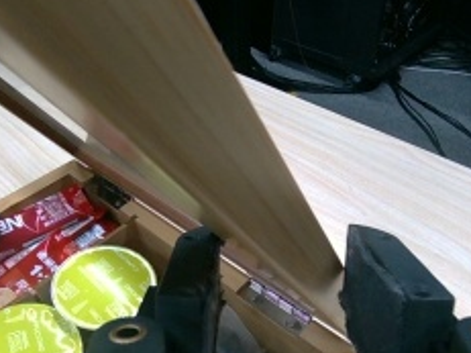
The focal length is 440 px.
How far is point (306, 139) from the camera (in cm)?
45.3
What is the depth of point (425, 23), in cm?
186.6
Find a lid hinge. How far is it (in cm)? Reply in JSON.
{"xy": [268, 298], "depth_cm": 22.4}
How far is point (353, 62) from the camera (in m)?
1.69
